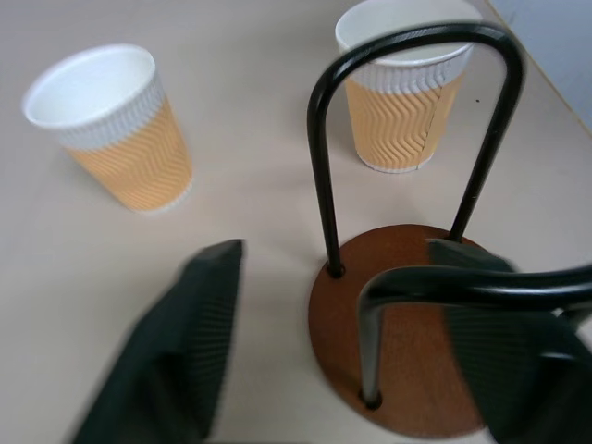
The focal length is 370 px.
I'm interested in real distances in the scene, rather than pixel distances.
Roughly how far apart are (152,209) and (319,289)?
0.438 feet

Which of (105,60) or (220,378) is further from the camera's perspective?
(105,60)

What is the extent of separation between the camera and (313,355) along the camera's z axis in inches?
7.06

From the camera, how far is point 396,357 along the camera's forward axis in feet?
0.550

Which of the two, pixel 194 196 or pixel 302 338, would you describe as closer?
pixel 302 338

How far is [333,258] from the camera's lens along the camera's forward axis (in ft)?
0.605

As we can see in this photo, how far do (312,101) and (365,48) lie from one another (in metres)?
0.022

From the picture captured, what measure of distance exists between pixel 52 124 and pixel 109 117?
29 mm

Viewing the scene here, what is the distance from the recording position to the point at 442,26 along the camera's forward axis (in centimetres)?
9.8

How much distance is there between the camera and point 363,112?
0.211 meters

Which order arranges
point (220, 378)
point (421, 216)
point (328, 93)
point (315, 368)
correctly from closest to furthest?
point (220, 378) → point (328, 93) → point (315, 368) → point (421, 216)

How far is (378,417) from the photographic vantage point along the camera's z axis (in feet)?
0.512

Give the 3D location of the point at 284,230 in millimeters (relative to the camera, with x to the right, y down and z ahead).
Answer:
(-7, 4, 226)

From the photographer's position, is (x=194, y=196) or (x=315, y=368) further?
(x=194, y=196)

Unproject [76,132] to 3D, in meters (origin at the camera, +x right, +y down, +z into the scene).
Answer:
(-0.113, -0.047, 0.186)

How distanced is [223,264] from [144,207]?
0.607 ft

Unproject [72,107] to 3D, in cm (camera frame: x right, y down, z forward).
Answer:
(-13.2, -6.8, 21.2)

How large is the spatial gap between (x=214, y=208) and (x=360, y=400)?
0.487ft

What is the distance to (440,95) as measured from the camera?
0.190m

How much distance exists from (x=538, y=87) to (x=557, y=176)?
89 millimetres

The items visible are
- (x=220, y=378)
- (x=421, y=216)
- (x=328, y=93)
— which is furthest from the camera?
(x=421, y=216)

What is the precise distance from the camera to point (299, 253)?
0.705ft

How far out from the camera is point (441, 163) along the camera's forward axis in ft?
0.794
